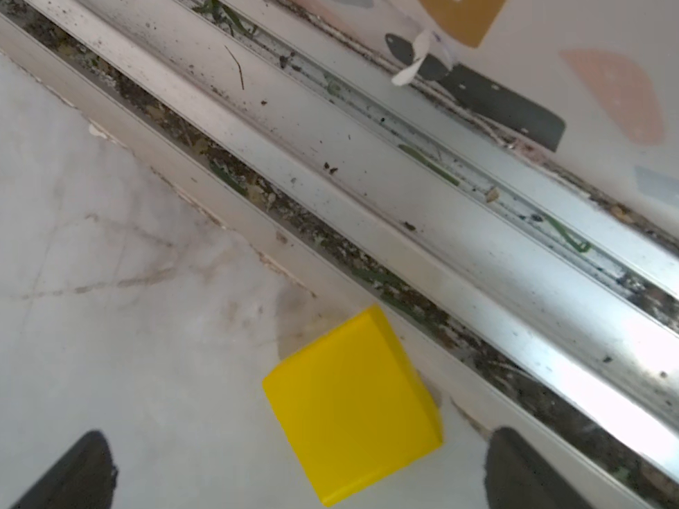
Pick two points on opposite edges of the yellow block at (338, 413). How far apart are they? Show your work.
True size ≈ 3.2 cm
Edges: (289, 442), (415, 371)
Size in the image = √((415 - 289)² + (442 - 371)²) = 145 px
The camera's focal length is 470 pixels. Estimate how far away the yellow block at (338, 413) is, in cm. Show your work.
Depth = focal length × true size / size in the image = 470 × 3.2 / 145 = 10.4 cm
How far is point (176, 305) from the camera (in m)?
0.129
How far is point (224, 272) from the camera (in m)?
0.126
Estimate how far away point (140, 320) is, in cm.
13.2
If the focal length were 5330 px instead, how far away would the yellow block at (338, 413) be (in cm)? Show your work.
Depth = focal length × true size / size in the image = 5330 × 3.2 / 145 = 117.6 cm
